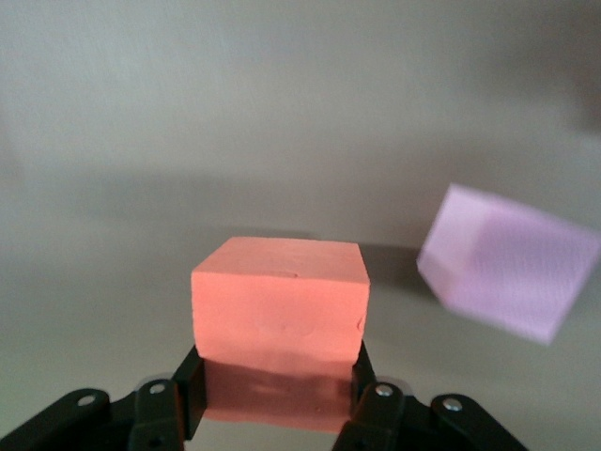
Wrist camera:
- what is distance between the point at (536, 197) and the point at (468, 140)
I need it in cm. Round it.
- Going straight from the point at (536, 197) to the point at (468, 140) covers 6 cm.
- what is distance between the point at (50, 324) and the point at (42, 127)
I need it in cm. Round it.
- Going straight from the point at (50, 324) to the point at (42, 127) covers 15 cm.
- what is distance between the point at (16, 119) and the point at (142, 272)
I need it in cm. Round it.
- Going straight from the point at (16, 119) to the point at (142, 272) covers 13 cm.
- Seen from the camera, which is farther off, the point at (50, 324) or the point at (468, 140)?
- Of the point at (50, 324) and the point at (468, 140), the one with the larger depth is the point at (50, 324).
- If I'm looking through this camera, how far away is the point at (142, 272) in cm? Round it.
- The distance between the lens and the point at (142, 272) is 27 cm.
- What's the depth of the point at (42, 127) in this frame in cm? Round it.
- From the lens, the point at (42, 127) is about 25 cm away.
